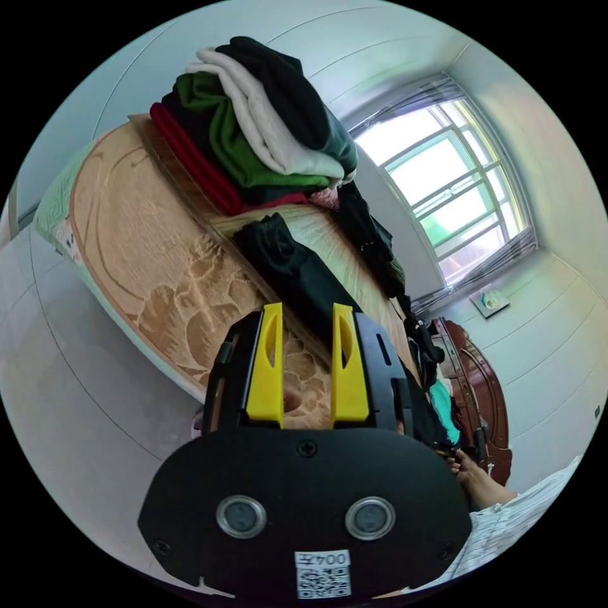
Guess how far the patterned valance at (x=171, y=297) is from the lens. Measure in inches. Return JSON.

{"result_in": 8.2}

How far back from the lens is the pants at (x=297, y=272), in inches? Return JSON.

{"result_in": 11.1}

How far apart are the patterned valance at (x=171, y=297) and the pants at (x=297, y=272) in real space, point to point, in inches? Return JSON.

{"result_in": 7.7}

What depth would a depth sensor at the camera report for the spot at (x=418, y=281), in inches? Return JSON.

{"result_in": 99.2}

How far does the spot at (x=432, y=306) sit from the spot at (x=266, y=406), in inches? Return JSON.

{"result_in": 127.1}

